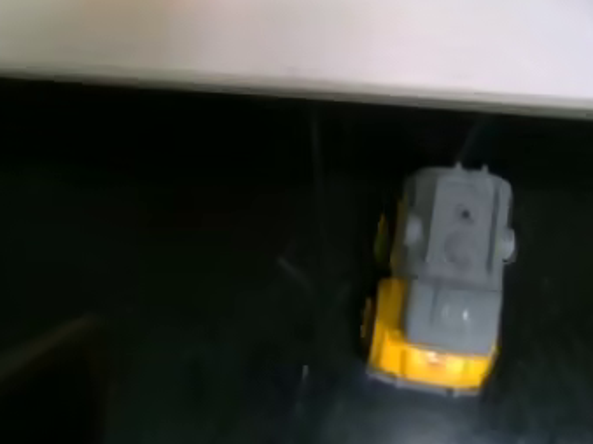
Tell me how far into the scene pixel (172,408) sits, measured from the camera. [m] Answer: 0.292 meters
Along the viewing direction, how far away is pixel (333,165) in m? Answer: 0.310 meters
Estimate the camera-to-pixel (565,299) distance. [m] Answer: 0.295 meters
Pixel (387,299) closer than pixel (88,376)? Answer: No
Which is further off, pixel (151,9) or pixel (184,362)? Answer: Pixel (184,362)
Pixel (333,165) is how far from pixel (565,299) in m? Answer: 0.145 meters
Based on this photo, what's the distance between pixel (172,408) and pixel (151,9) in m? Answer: 0.188 meters
